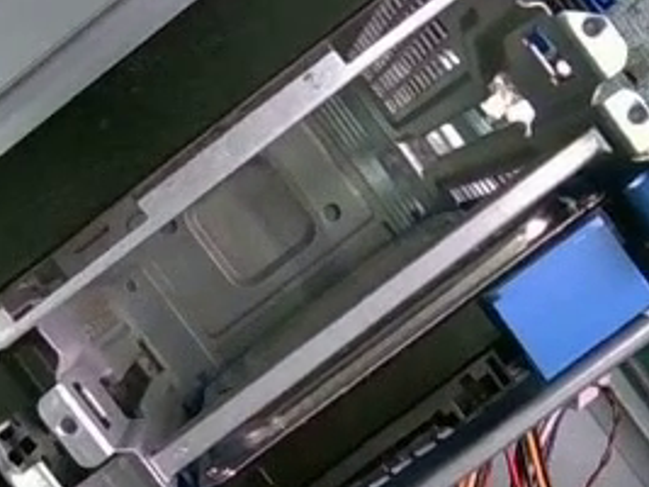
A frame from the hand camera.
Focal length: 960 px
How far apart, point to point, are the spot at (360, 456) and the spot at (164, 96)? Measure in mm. 82 mm
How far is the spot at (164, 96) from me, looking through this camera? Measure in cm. 17 cm, roughly.
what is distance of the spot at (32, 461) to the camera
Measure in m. About 0.18 m from the camera.
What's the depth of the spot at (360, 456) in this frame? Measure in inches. About 8 in.
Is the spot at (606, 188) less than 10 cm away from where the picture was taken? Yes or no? No.
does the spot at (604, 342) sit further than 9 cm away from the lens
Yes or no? Yes.
